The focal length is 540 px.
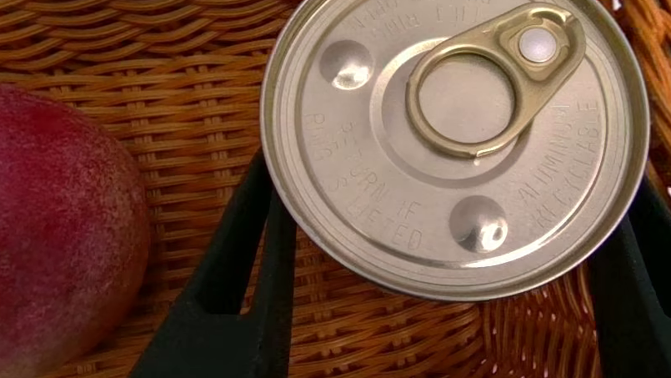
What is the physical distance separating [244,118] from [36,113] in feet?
0.21

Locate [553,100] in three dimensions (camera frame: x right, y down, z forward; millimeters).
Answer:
(39, -16, 92)

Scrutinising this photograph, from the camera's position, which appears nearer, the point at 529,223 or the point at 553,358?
the point at 529,223

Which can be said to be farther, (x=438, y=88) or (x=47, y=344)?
(x=47, y=344)

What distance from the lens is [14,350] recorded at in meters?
0.13

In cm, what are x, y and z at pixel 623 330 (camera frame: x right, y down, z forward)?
(4.9, 2.4, 8.8)

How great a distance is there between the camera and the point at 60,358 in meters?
0.14

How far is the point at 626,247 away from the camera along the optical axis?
0.09 metres

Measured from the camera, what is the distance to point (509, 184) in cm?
9.0

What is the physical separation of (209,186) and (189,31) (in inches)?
1.99

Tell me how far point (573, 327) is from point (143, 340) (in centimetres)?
12.8

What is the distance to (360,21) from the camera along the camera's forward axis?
0.10 meters

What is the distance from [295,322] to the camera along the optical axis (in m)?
0.18

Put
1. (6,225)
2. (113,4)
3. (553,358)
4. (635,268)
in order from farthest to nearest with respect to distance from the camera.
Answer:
1. (113,4)
2. (553,358)
3. (6,225)
4. (635,268)

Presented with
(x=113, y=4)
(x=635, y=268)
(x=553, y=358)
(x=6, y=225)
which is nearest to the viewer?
(x=635, y=268)

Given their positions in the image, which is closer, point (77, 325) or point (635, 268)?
point (635, 268)

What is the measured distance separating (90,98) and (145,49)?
0.02 meters

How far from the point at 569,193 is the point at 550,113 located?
14 millimetres

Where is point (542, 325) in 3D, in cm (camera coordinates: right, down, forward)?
(5.8, 3.8, 14.8)

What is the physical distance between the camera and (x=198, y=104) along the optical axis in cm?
18.6

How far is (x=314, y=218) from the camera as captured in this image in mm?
93

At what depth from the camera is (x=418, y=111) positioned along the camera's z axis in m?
0.09

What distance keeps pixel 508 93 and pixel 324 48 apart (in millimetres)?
34
